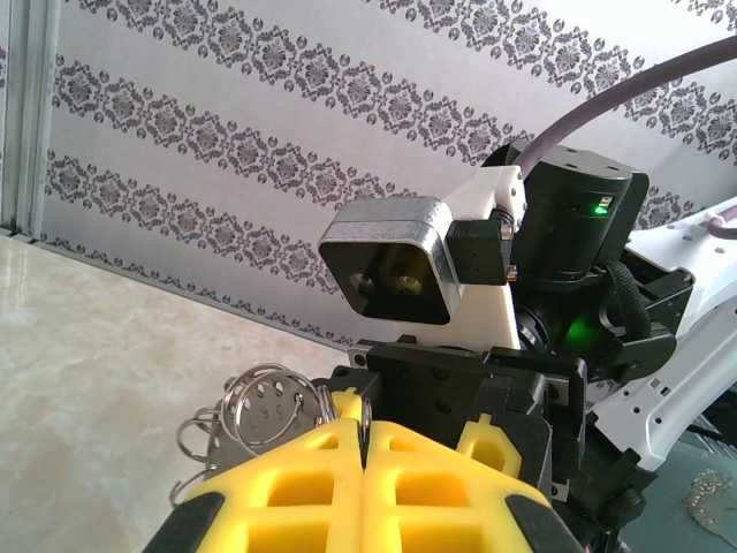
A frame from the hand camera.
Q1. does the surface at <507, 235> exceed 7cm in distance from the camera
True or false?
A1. true

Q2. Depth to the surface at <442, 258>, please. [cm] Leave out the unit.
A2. 14.0

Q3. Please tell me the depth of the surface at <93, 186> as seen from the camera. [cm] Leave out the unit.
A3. 66.9

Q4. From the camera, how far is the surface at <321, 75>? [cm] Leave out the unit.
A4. 59.9

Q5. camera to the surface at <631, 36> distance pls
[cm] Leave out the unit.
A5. 57.0

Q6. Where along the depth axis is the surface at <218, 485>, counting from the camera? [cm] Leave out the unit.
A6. 6.6

